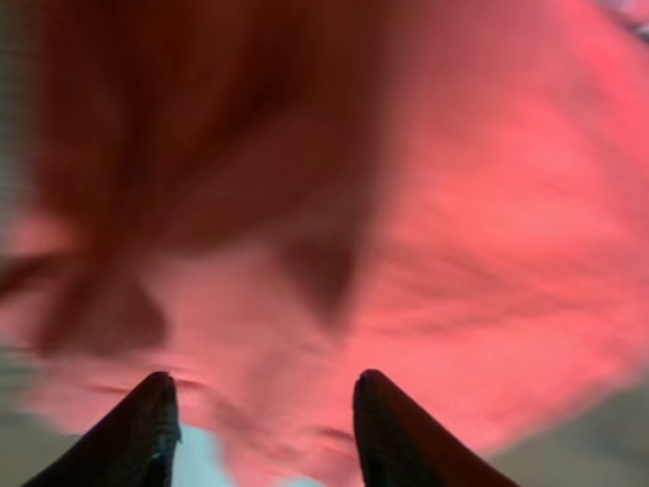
What left-right and up-down translation of the end effector aligns it with the red fabric at (460, 244), leaving depth alone? Answer in a sentence.
=> Move the gripper 60 millimetres right and 7 millimetres up.
What distance along the pointing axis separates the jaws from the red fabric at (460, 244)? Tell me briefly.
=> Still 54 millimetres.
